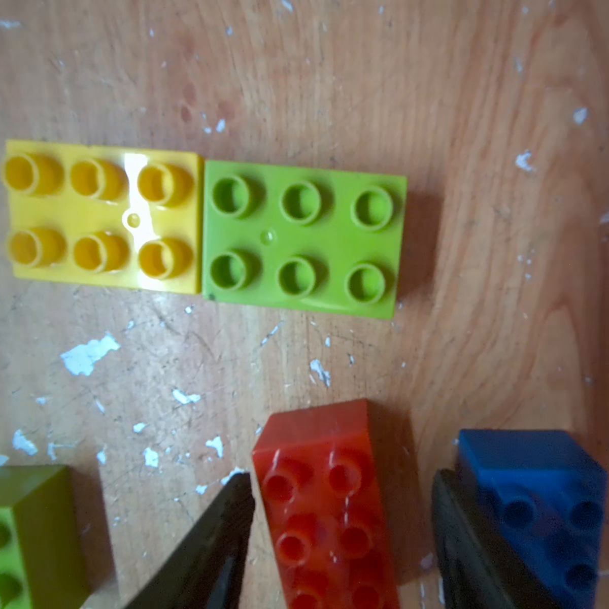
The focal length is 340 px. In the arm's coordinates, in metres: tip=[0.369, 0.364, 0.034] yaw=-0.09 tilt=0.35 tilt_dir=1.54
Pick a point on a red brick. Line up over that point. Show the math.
Red brick: pixel (324, 506)
Going straight down, the gripper lands at: (345, 492)
Error right in the picture ≈ -0.006 m
Error up in the picture ≈ 0.000 m
Picture right, in the arm's axes = (cos(yaw), sin(yaw)) = (cos(-0.09), sin(-0.09)) = (0.996, -0.090)
Picture up, in the arm's axes = (-sin(yaw), cos(yaw)) = (0.090, 0.996)
Move = error right * picture right + error up * picture up = -0.006 * (0.996, -0.090) + 0.000 * (0.090, 0.996) = (-0.006, 0.001) m
Target = tip + move = (0.369, 0.364) + (-0.006, 0.001) = (0.363, 0.365) m
Length of the move = sqrt((-0.006)^2 + 0.001^2) = 0.006 m
Lined up before moving (within 0.02 m)? 0.006 < 0.02, so yes
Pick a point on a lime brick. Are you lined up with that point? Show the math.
Lime brick: pixel (304, 237)
Going straight down, the gripper lands at: (345, 492)
Error right in the picture ≈ -0.011 m
Error up in the picture ≈ 0.065 m
Picture right, in the arm's axes = (cos(yaw), sin(yaw)) = (cos(-0.09), sin(-0.09)) = (0.996, -0.090)
Picture up, in the arm's axes = (-sin(yaw), cos(yaw)) = (0.090, 0.996)
Move = error right * picture right + error up * picture up = -0.011 * (0.996, -0.090) + 0.065 * (0.090, 0.996) = (-0.005, 0.066) m
Target = tip + move = (0.369, 0.364) + (-0.005, 0.066) = (0.364, 0.430) m
Length of the move = sqrt((-0.005)^2 + 0.066^2) = 0.066 m
Lined up (within 0.02 m)? 0.066 >= 0.02, so no
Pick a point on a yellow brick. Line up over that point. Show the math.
Yellow brick: pixel (102, 216)
Going straight down, the gripper lands at: (345, 492)
Error right in the picture ≈ -0.061 m
Error up in the picture ≈ 0.070 m
Picture right, in the arm's axes = (cos(yaw), sin(yaw)) = (cos(-0.09), sin(-0.09)) = (0.996, -0.090)
Picture up, in the arm's axes = (-sin(yaw), cos(yaw)) = (0.090, 0.996)
Move = error right * picture right + error up * picture up = -0.061 * (0.996, -0.090) + 0.070 * (0.090, 0.996) = (-0.054, 0.075) m
Target = tip + move = (0.369, 0.364) + (-0.054, 0.075) = (0.315, 0.439) m
Length of the move = sqrt((-0.054)^2 + 0.075^2) = 0.092 m
Lined up before moving (within 0.02 m)? 0.092 >= 0.02, so no
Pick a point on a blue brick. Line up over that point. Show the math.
Blue brick: pixel (535, 474)
Going straight down, the gripper lands at: (345, 492)
Error right in the picture ≈ 0.048 m
Error up in the picture ≈ 0.010 m
Picture right, in the arm's axes = (cos(yaw), sin(yaw)) = (cos(-0.09), sin(-0.09)) = (0.996, -0.090)
Picture up, in the arm's axes = (-sin(yaw), cos(yaw)) = (0.090, 0.996)
Move = error right * picture right + error up * picture up = 0.048 * (0.996, -0.090) + 0.010 * (0.090, 0.996) = (0.049, 0.006) m
Target = tip + move = (0.369, 0.364) + (0.049, 0.006) = (0.418, 0.370) m
Length of the move = sqrt(0.049^2 + 0.006^2) = 0.049 m
Lined up before moving (within 0.02 m)? 0.049 >= 0.02, so no
